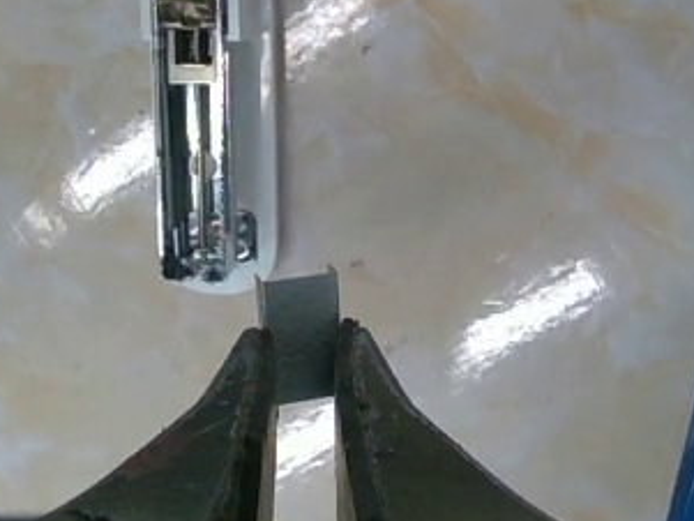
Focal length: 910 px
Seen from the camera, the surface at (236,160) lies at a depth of 8.2 inches.
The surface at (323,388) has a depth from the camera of 5.8 inches.
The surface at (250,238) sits 8.4 inches from the camera.
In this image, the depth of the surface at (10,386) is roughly 9.8 inches.
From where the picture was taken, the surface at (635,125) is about 8.4 inches away.
